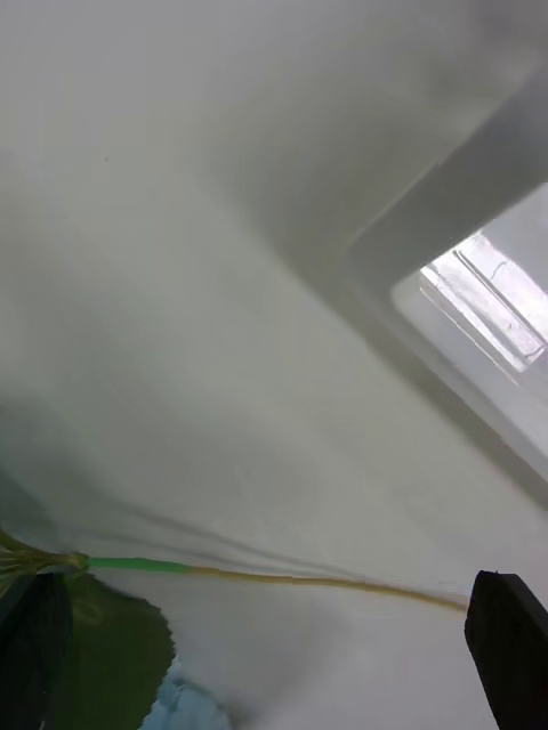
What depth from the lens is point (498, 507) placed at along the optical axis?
208 millimetres

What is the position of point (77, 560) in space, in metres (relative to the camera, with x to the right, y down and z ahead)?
(-0.091, 0.092, 0.208)

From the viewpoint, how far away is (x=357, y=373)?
195 mm

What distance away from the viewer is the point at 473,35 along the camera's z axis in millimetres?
169

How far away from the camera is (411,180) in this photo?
7.05 inches

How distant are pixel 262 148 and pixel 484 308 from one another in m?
0.113

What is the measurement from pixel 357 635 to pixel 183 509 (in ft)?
0.360

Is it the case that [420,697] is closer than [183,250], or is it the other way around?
[183,250]

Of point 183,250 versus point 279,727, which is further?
point 279,727

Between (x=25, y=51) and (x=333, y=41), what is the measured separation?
0.386 feet

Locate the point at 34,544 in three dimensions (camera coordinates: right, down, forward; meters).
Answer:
(-0.112, 0.085, 0.210)

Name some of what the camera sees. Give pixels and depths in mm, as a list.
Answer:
- stem (262, 576): 215 mm

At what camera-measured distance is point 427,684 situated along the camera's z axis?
0.229 m

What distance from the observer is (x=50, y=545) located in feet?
0.690

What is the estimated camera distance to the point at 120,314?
18.9cm

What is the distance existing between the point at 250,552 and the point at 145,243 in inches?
5.83

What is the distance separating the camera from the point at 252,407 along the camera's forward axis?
0.198 metres

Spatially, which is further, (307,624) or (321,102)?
(307,624)
